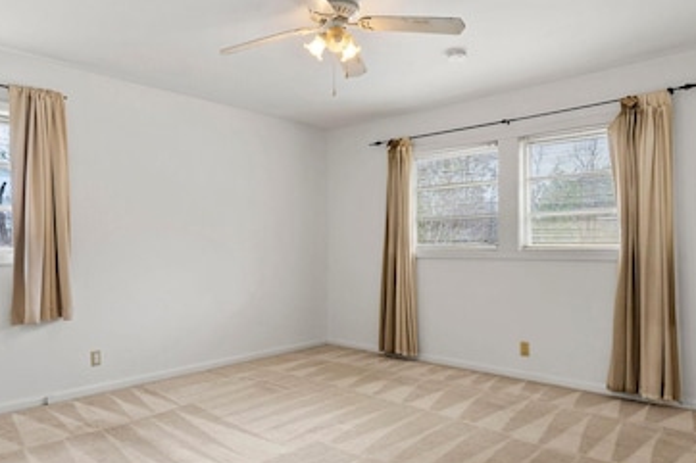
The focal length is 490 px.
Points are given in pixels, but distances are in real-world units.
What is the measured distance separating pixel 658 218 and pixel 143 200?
4.10m

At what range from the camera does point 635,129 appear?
4.07 metres

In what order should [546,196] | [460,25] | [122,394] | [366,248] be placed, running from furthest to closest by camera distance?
[366,248]
[546,196]
[122,394]
[460,25]

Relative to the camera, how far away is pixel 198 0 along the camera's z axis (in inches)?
110

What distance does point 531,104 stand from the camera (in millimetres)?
4644

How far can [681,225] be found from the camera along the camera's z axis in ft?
12.9

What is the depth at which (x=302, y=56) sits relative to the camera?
370cm

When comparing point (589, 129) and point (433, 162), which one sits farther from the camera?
point (433, 162)

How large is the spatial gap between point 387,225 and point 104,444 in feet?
11.3

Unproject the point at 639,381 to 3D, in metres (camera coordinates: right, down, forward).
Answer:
(2.17, 1.15, 3.95)

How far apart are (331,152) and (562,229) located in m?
2.77

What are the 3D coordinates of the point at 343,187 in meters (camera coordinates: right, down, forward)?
(-0.10, -0.52, 5.96)

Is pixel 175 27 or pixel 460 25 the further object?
pixel 175 27

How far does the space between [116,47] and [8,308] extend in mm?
2046

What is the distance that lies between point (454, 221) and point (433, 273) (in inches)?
22.4

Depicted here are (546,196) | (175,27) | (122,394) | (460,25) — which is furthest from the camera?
(546,196)

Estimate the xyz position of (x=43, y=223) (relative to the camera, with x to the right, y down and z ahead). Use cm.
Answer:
(-226, -6, 340)

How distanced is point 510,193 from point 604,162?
2.50ft

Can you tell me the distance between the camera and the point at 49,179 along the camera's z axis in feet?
11.4

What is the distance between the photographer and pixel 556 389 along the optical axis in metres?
4.30

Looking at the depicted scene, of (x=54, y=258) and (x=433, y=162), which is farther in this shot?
(x=433, y=162)

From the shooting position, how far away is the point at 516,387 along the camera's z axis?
170 inches

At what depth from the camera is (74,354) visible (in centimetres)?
366
